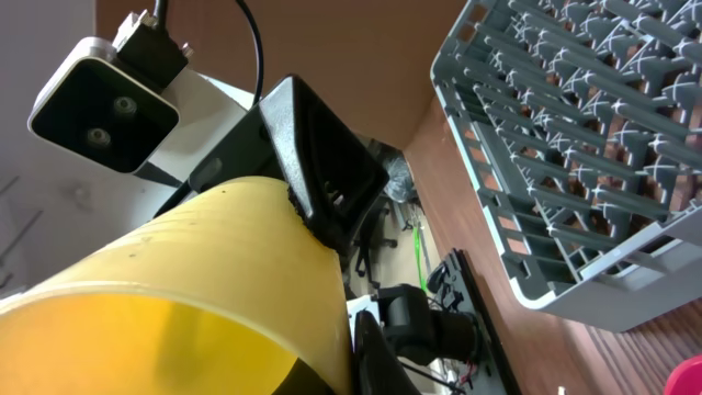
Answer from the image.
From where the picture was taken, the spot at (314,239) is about 11 centimeters away.
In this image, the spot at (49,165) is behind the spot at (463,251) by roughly 207 centimeters.
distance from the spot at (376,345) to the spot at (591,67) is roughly 43 centimeters
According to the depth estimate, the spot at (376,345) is 7 centimeters from the camera.
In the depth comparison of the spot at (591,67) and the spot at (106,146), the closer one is the spot at (106,146).
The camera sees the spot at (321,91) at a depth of 77 centimeters.
